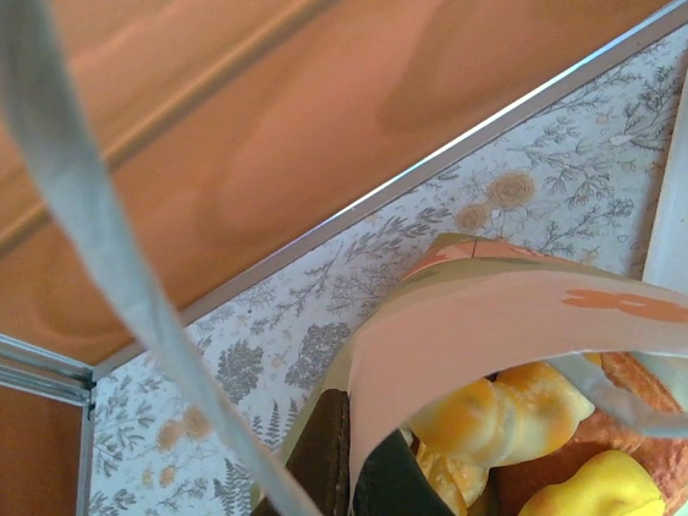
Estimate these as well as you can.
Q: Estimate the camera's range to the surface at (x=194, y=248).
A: 20.2 inches
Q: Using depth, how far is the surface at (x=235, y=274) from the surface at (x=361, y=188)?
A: 7.0 inches
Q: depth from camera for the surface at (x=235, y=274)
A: 21.7 inches
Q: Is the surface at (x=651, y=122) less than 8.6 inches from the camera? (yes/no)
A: no
